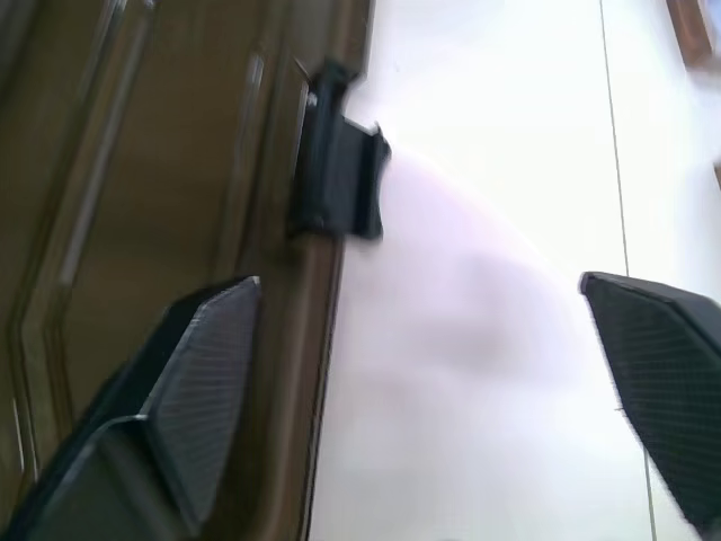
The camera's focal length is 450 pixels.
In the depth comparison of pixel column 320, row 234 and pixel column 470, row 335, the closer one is pixel column 320, row 234.
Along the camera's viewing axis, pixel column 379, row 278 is 14.1 cm out.
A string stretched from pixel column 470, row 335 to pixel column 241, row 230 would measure 8.5 cm.
